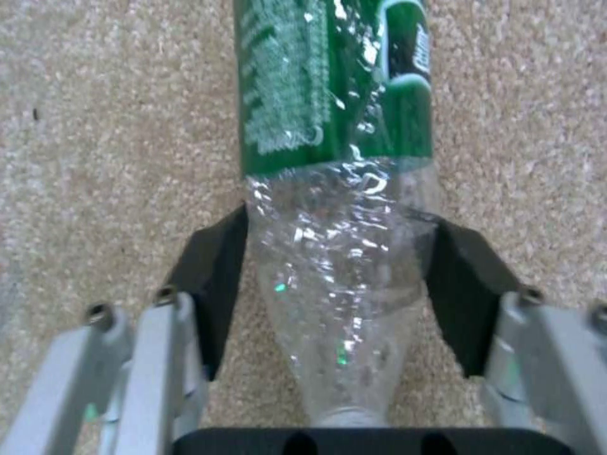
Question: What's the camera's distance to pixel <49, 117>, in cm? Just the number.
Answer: 16.2

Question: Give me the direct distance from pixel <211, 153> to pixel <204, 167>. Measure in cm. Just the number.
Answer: 0.6

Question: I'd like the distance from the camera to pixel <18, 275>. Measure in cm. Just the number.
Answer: 16.4

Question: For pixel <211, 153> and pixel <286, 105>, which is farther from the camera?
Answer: pixel <211, 153>

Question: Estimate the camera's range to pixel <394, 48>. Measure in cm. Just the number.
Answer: 10.8

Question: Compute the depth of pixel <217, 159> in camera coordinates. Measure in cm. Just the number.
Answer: 14.8

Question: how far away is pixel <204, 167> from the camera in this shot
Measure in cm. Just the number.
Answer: 14.9

